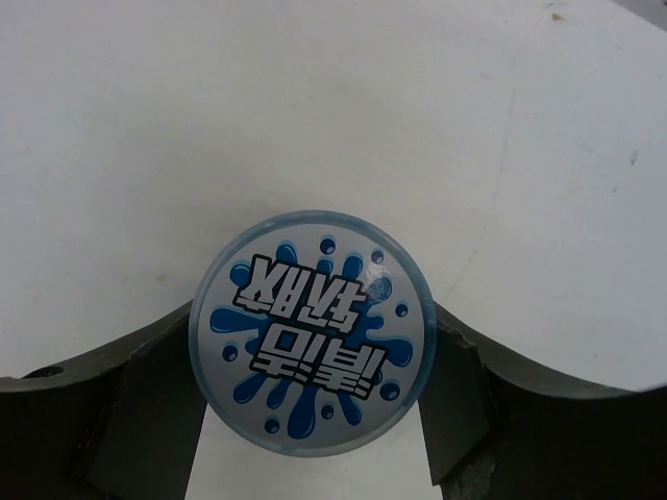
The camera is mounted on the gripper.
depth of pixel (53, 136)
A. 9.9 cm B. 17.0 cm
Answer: B
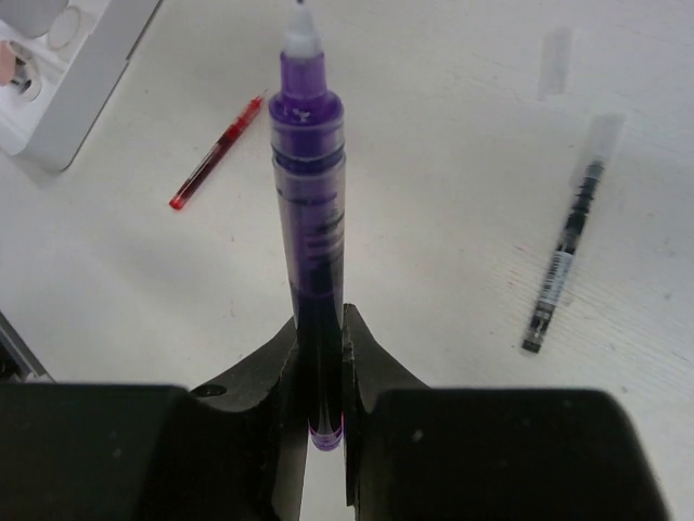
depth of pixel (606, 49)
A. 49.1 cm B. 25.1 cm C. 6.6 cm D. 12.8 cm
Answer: B
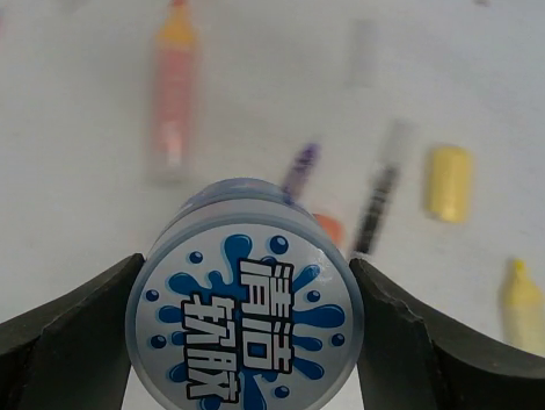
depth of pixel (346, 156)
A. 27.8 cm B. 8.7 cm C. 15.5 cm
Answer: A
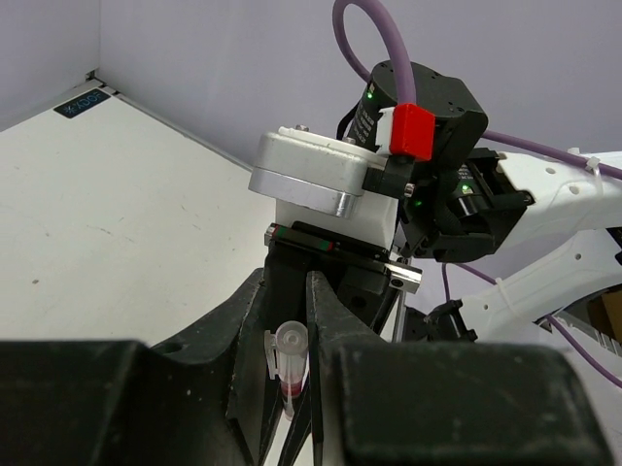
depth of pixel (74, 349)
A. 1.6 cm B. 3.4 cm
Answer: B
